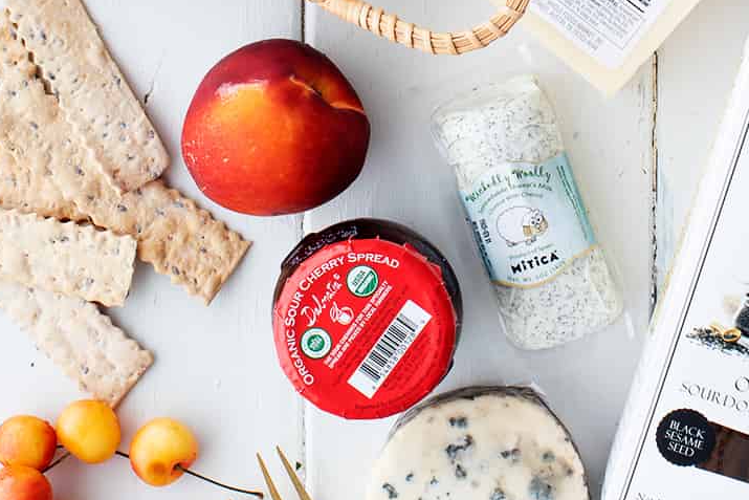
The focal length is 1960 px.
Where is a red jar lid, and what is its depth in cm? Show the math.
Position in the image: (366, 318)
Edges: (354, 417), (377, 219)
Size in the image = sqrt((377 - 354)^2 + (417 - 219)^2) = 199 px
Physical size: about 7.2 cm
Distance from the camera = focal length * physical size / size in the image = 1960 * 7.2 / 199 = 70.9 cm
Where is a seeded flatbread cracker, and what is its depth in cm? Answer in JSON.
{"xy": [83, 78], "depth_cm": 75.5}
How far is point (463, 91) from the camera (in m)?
0.76
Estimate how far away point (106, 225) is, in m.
0.76
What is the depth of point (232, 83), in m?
0.71
